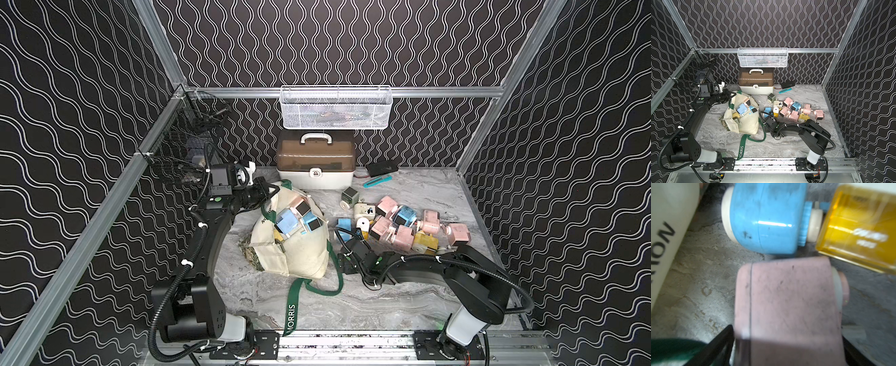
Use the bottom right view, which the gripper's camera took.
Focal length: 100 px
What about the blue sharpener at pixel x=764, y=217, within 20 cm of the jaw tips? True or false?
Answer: True.
